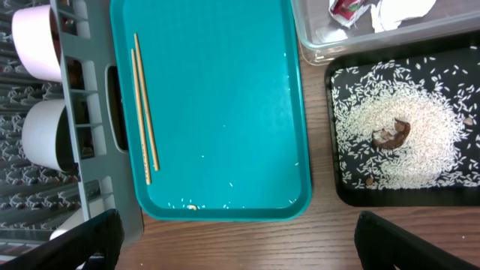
1. Checking alignment with the black tray seen at <457, 195>: does the arm go left or right?
right
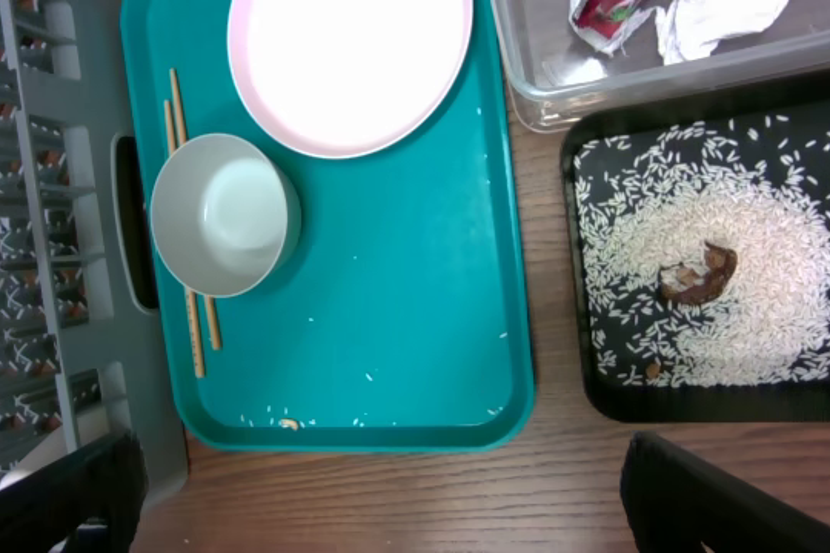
2. Checking alignment with the black tray seen at <824, 400>: does the arm go left or right?
right
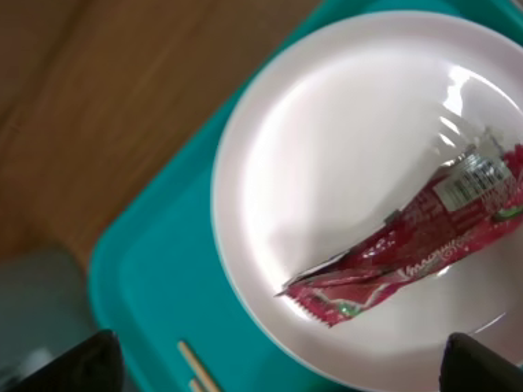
3. Checking alignment with the red-and-white wrapper seen at <483, 193>: does the arm go left or right?
right
